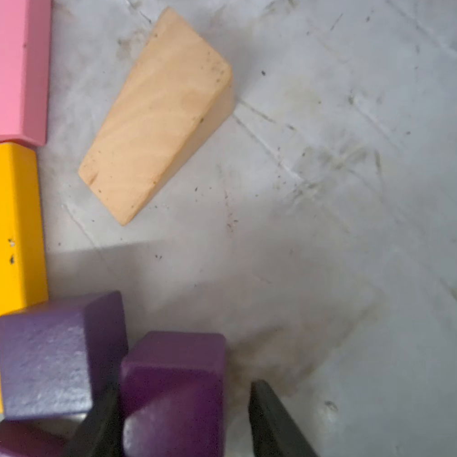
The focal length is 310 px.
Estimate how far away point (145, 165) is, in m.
0.107
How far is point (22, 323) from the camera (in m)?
0.093
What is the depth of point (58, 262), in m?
0.121
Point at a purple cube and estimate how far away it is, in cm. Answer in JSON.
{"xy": [174, 365], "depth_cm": 8.4}
